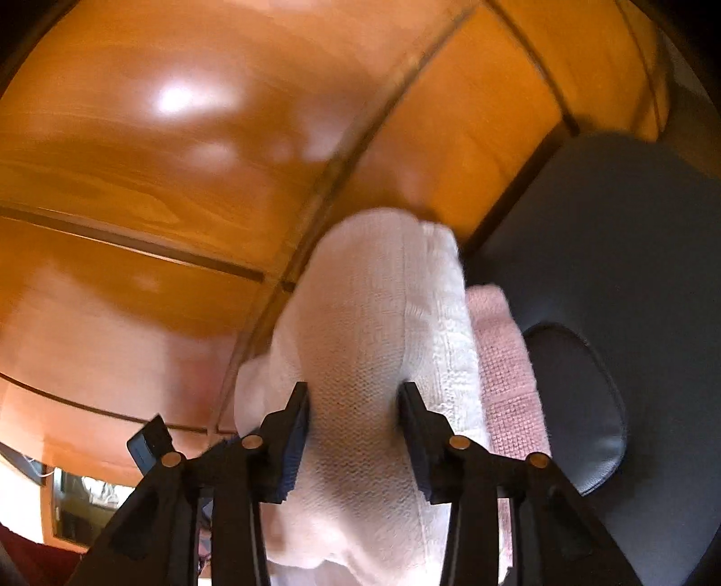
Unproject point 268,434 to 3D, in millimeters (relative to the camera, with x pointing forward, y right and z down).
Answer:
(85, -29, 41)

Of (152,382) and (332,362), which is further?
(152,382)

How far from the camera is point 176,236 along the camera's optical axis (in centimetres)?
18.5

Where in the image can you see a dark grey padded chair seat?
[609, 271]

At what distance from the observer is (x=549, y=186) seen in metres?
0.193

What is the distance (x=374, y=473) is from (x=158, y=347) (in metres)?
0.285

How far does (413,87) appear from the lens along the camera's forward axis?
15.1 centimetres

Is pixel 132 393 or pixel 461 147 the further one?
pixel 132 393

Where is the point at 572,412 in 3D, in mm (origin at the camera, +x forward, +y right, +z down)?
(148, 160, 72)

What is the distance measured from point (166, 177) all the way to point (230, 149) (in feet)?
0.175

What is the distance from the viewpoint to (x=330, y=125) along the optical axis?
16.3cm

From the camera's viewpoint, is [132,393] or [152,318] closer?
[152,318]

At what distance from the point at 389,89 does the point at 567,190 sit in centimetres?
17.6

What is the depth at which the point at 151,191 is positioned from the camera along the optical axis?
151mm

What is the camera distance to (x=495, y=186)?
22.7cm

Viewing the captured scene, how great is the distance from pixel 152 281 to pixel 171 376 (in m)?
0.159

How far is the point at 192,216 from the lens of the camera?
17.8cm

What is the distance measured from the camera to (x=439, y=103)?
0.163m
